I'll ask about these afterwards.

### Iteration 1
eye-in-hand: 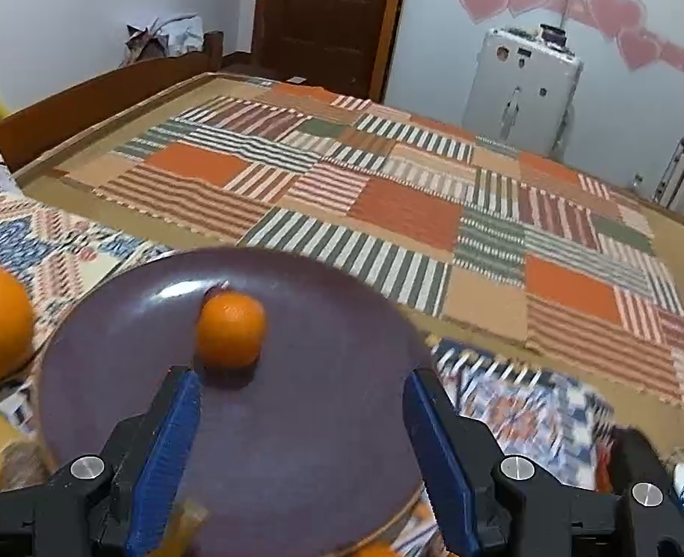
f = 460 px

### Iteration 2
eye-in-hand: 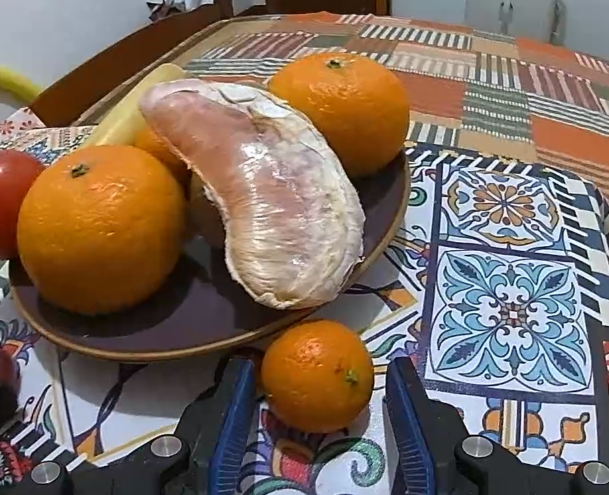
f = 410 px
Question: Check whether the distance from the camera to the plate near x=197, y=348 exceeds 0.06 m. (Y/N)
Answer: Y

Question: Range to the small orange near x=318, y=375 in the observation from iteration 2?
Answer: It's 0.11 m away.

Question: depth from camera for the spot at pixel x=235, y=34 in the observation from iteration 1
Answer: The depth is 2.52 m.

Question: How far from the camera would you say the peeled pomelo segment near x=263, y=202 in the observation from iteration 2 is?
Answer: It's 0.12 m away.

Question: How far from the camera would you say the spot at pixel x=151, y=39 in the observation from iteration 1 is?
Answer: The depth is 1.58 m.

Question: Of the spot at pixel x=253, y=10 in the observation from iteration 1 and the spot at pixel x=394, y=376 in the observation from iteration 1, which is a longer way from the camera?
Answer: The spot at pixel x=253, y=10 in the observation from iteration 1 is the more distant one.

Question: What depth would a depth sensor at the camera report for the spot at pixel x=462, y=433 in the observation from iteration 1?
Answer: Roughly 0.09 m from the viewpoint.

